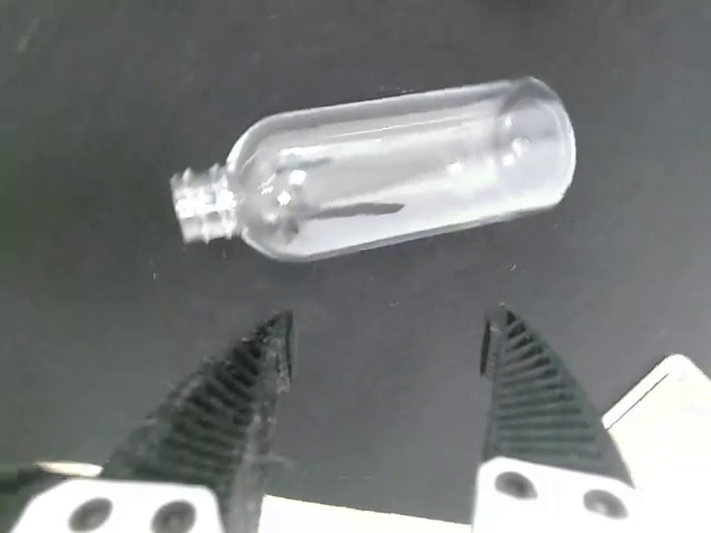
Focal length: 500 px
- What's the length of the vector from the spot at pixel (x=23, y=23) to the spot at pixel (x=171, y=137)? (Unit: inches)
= 1.6
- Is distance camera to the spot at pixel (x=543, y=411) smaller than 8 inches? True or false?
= True.
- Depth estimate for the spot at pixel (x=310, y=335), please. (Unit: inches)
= 7.4
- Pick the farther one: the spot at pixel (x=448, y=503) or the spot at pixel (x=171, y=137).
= spot at pixel (x=448, y=503)
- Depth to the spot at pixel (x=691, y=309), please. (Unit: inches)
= 10.4
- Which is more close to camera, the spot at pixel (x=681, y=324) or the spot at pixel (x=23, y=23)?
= spot at pixel (x=23, y=23)
